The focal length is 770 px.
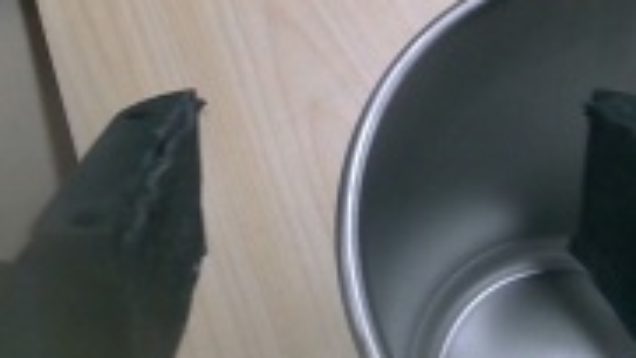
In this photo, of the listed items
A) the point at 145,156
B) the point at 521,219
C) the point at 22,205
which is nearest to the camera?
the point at 145,156

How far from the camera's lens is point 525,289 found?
0.627ft

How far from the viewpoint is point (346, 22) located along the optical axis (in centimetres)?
24.0

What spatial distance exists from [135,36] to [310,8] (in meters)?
0.059

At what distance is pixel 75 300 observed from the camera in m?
0.071

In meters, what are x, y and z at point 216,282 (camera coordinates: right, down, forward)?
(-0.027, 0.027, 0.204)

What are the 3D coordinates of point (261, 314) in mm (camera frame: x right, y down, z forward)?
(-14, 34, 199)

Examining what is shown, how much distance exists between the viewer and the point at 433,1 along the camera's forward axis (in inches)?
9.40

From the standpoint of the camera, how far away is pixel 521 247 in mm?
185

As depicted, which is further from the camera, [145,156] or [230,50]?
[230,50]

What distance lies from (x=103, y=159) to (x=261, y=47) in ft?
0.525

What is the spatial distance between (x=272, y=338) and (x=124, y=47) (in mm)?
111

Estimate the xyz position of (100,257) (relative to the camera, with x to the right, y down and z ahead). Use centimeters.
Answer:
(-2.0, 0.7, 7.0)

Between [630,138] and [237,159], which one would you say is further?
[237,159]

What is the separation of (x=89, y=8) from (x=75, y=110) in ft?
0.138

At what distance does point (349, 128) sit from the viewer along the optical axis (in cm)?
22.1

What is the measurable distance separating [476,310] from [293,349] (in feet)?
0.150

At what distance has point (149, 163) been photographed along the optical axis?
0.084 metres

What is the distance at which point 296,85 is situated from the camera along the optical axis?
0.756 feet

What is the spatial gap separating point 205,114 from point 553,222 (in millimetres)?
106

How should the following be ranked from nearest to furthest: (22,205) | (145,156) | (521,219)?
(145,156) → (521,219) → (22,205)

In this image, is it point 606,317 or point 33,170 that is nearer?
point 606,317

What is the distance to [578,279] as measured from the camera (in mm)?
190
